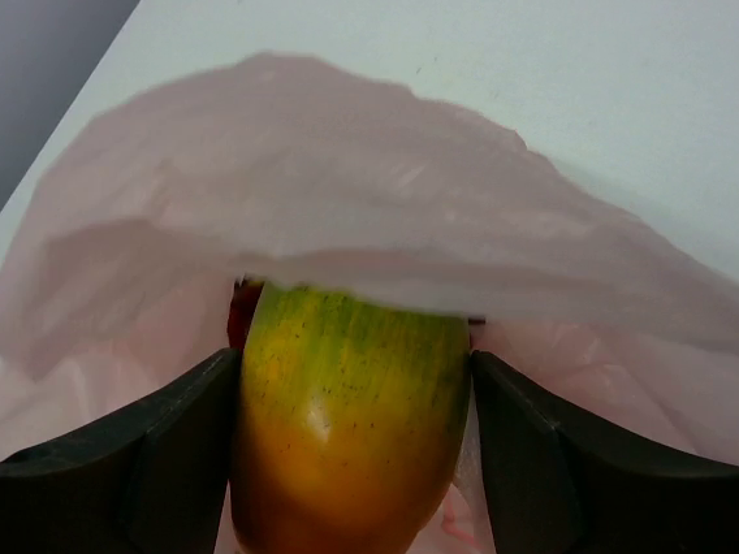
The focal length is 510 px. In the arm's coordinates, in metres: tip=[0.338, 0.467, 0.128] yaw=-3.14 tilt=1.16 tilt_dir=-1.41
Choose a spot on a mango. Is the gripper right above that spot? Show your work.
Mango: pixel (346, 459)
Spot straight below the gripper: (354, 360)
Offset right in the image ~ 0.012 m
Offset up in the image ~ -0.026 m
Image right, in the arm's axes = (cos(yaw), sin(yaw)) = (cos(-3.14), sin(-3.14)) = (-1.000, -0.002)
Image up, in the arm's axes = (-sin(yaw), cos(yaw)) = (0.002, -1.000)
Move = offset right * image right + offset up * image up = 0.012 * (-1.000, -0.002) + (-0.026) * (0.002, -1.000) = (-0.012, 0.026) m
Goal = tip + move = (0.338, 0.467) + (-0.012, 0.026) = (0.326, 0.493) m
Distance to move = sqrt((-0.012)**2 + 0.026**2) = 0.029 m
Lined up (within 0.02 m)? 0.029 >= 0.02, so no
